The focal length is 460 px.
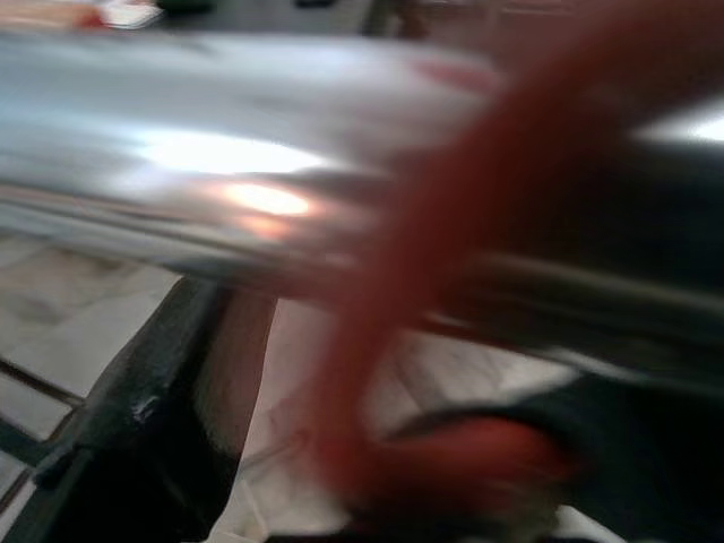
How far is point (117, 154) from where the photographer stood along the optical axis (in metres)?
0.070

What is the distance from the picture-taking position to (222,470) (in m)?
0.072

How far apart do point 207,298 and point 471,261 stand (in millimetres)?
40

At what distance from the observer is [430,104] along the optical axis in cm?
6.2

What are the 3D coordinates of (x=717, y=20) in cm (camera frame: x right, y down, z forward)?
(4.9, -3.4, 6.3)

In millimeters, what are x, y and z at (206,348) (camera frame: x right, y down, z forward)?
(-22, 12, 65)

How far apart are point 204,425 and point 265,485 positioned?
0.829 meters

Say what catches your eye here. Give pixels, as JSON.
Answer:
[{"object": "rail", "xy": [225, 147]}]

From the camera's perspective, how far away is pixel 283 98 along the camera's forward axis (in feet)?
0.239

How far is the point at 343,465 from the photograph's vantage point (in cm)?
6.5

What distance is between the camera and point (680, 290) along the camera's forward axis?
52 mm

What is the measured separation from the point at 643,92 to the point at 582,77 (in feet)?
0.042

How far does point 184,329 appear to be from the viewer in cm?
6.5

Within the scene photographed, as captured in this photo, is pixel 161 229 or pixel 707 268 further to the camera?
pixel 161 229

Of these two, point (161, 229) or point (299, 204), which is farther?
point (161, 229)

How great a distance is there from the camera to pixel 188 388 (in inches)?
2.40

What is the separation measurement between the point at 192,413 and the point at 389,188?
41 millimetres
